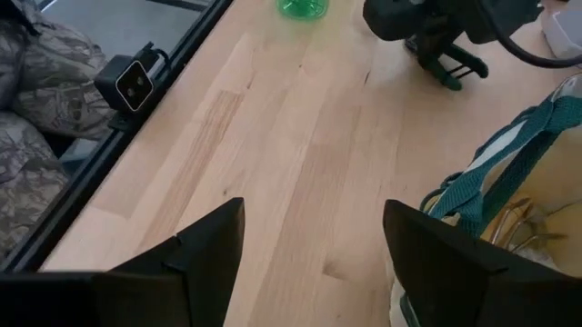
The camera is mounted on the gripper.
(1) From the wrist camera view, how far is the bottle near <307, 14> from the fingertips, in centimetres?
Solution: Approximately 41.0 centimetres
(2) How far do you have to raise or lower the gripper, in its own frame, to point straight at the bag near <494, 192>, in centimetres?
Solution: 3.1 centimetres down
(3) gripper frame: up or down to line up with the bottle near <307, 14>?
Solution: Up
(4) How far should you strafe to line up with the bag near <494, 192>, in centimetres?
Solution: 12.5 centimetres to the right
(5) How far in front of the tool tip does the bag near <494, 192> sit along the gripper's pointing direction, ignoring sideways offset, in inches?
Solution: Approximately 3.1 inches
